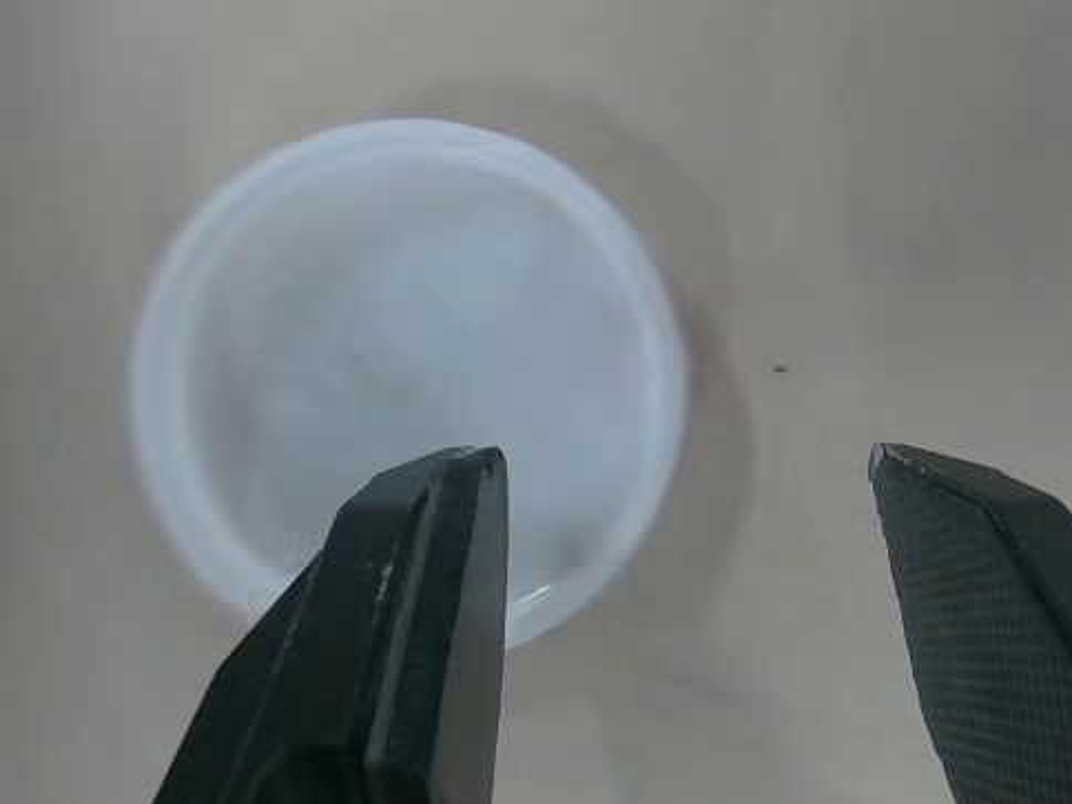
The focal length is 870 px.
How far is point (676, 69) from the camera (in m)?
0.117
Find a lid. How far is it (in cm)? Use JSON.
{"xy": [406, 357], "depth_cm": 11.7}
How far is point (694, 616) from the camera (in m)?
0.113
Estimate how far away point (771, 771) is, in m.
0.109
